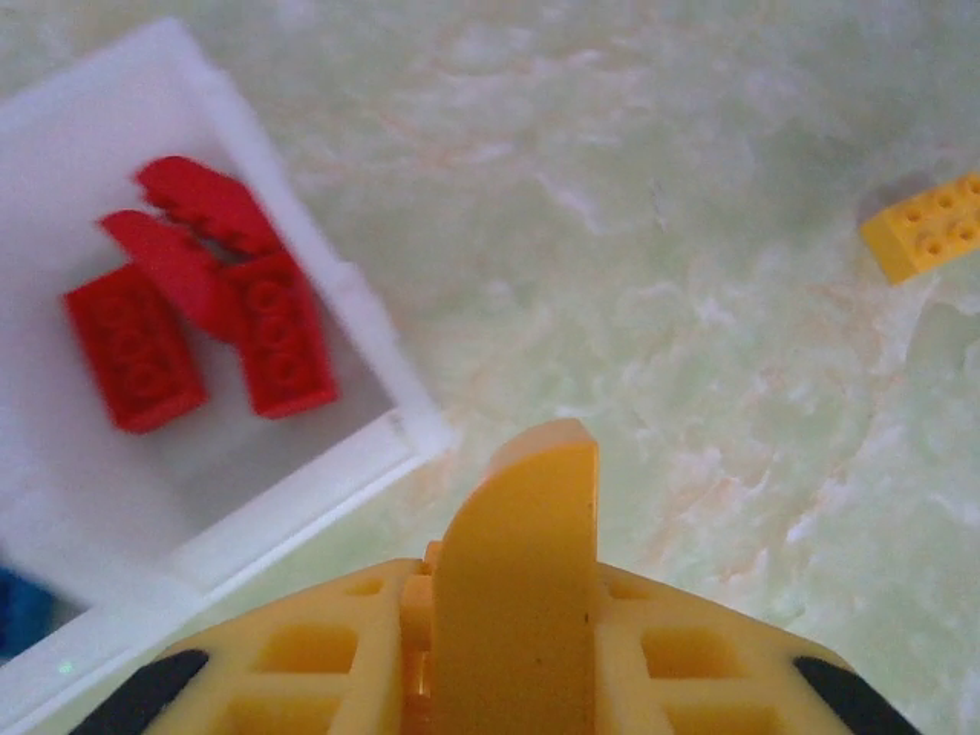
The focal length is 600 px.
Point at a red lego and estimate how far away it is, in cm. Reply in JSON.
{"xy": [133, 345], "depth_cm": 24.6}
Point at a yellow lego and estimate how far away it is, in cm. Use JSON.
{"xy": [930, 228], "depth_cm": 25.9}
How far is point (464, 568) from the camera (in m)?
0.08
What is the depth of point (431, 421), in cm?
21.7
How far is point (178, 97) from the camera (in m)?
0.23
